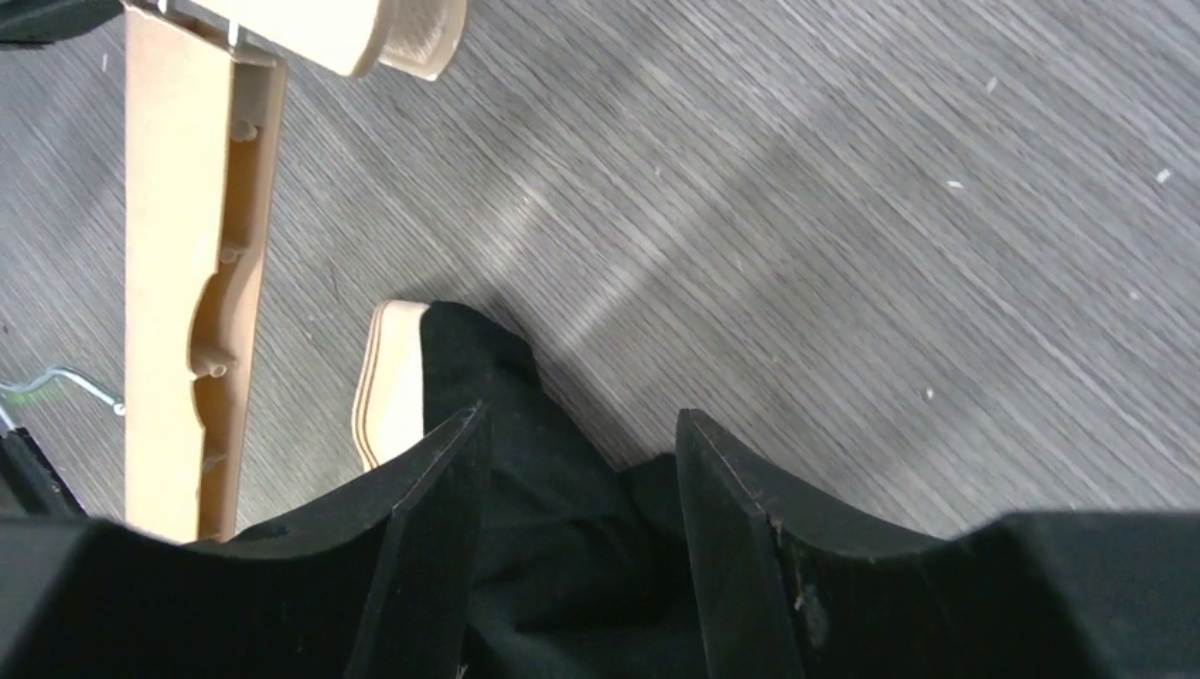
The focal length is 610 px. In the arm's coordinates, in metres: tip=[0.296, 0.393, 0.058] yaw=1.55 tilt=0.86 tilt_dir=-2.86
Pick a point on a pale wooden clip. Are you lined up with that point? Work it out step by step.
Pale wooden clip: at (385, 396)
Going straight down, the gripper lands at: (627, 396)
Error right in the image ≈ -0.089 m
Error up in the image ≈ -0.005 m
Image right, in the arm's axes = (cos(yaw), sin(yaw)) = (cos(1.55), sin(1.55)) = (0.021, 1.000)
Image up, in the arm's axes = (-sin(yaw), cos(yaw)) = (-1.000, 0.021)
Move = error right · image right + error up · image up = -0.089 · (0.021, 1.000) + (-0.005) · (-1.000, 0.021) = (0.003, -0.089) m
New position = tip + move = (0.296, 0.393) + (0.003, -0.089) = (0.299, 0.304) m
Distance to move = √(0.003² + (-0.089)²) = 0.089 m
Lined up (within 0.02 m)? 0.089 ≥ 0.02, so no
